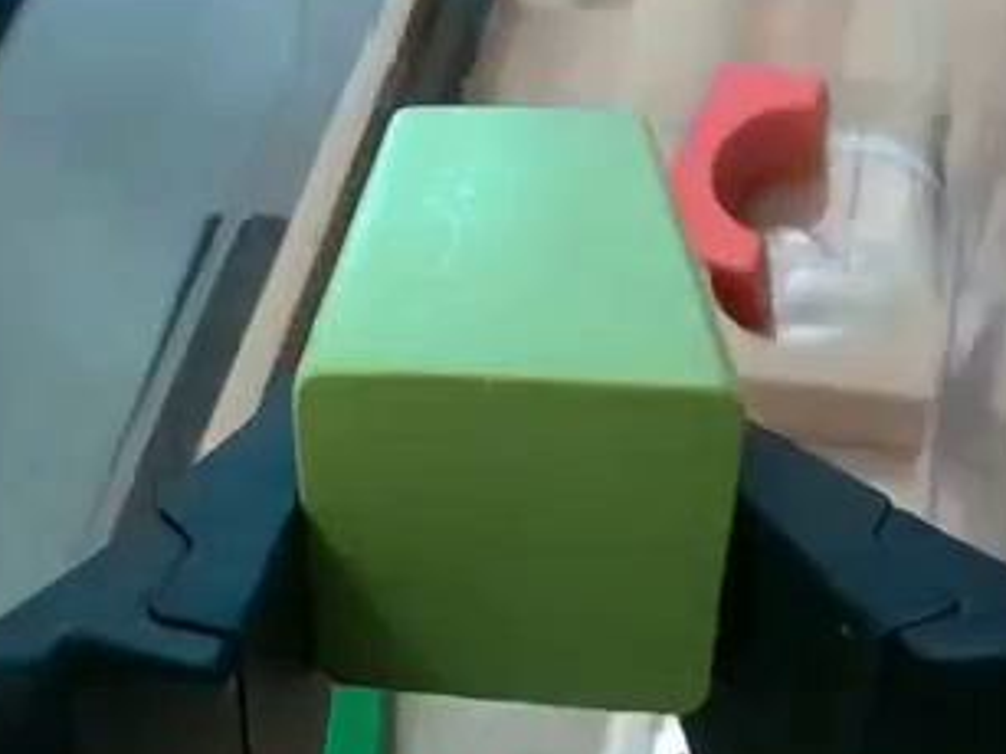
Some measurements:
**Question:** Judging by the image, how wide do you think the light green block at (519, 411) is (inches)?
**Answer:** 1.2 inches

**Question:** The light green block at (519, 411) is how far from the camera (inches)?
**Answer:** 2.8 inches

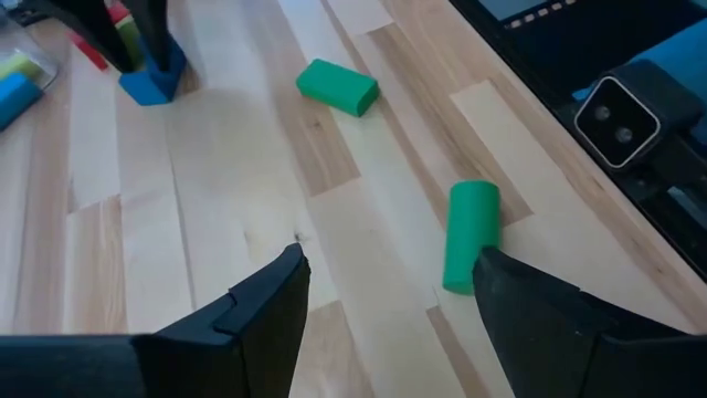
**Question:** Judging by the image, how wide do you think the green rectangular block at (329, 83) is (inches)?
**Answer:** 1.2 inches

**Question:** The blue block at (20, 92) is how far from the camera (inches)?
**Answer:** 13.1 inches

